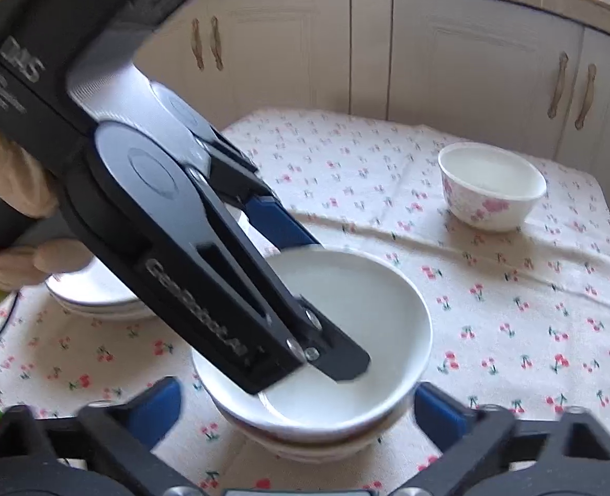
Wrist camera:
Operator: how much behind point <457, 456> is point <557, 307>
Robot: 20.3 cm
Operator: Give me the depth of point <26, 292>.
Robot: 31.1 cm
Operator: What's the depth to point <545, 17>?
Robot: 53.5 cm
